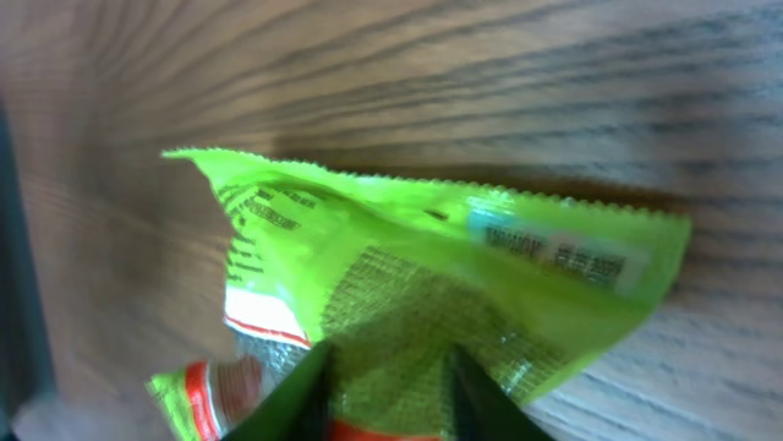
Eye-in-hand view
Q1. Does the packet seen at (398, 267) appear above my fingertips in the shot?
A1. Yes.

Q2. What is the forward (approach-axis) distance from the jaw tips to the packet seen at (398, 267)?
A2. 1.9cm.

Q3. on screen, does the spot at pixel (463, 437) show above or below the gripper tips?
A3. Below.

